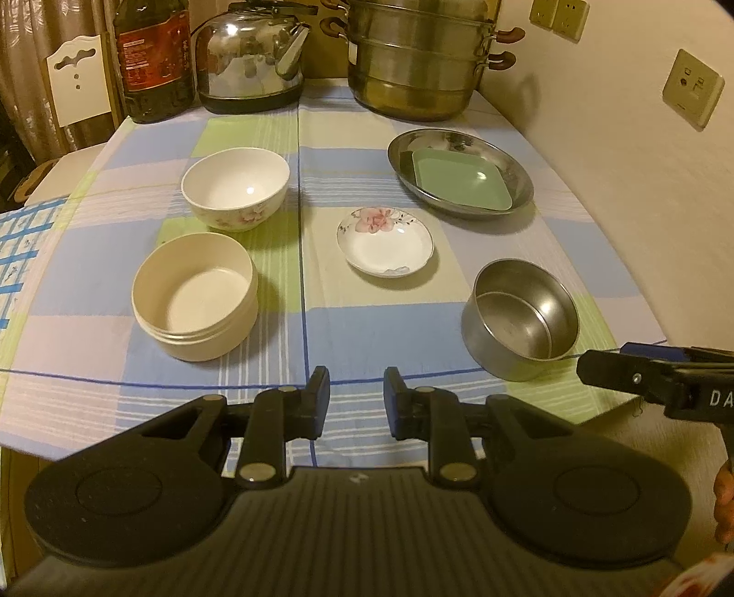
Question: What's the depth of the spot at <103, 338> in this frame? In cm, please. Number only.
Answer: 27.6

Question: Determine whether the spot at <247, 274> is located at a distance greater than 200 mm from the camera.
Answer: Yes

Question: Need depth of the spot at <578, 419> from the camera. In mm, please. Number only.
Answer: 266

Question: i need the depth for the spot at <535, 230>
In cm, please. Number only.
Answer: 42.9

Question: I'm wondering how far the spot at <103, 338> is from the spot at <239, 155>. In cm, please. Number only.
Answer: 26.7

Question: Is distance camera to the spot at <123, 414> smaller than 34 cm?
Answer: Yes

